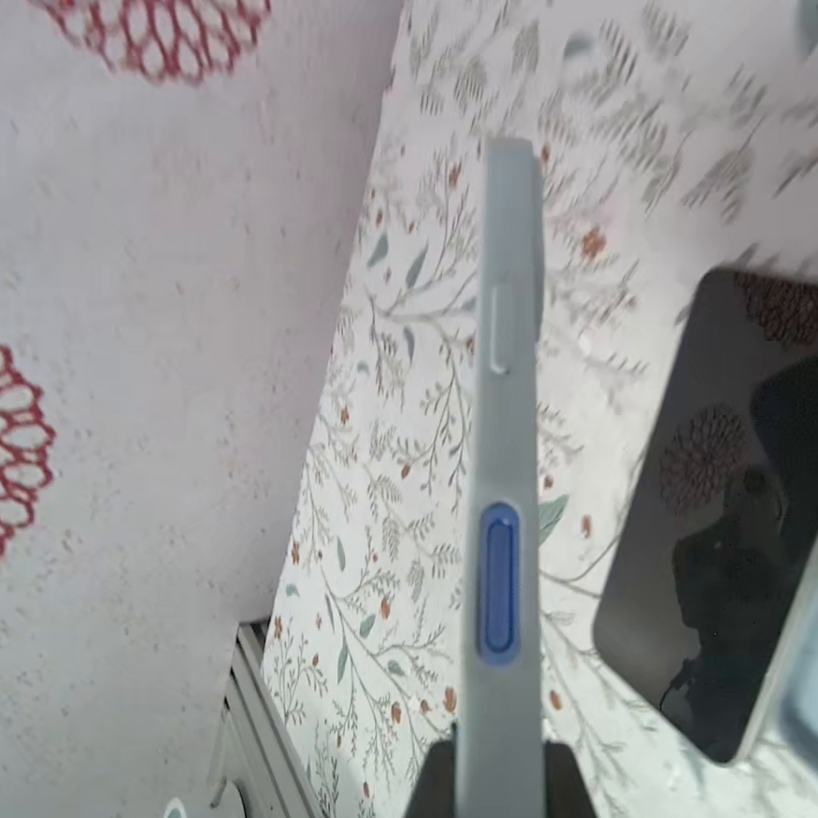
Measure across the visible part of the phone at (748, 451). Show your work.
True size ≈ 14.4 cm
Edges: (660, 711), (806, 283)
Size in the image = √((806 - 660)² + (711 - 283)²) = 452 px
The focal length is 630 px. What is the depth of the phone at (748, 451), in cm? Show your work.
Depth = focal length × true size / size in the image = 630 × 14.4 / 452 = 20.1 cm
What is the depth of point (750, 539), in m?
0.203
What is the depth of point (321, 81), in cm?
51.7
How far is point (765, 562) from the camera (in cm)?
19.8
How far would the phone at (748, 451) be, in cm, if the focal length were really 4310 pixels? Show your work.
Depth = focal length × true size / size in the image = 4310 × 14.4 / 452 = 137.3 cm
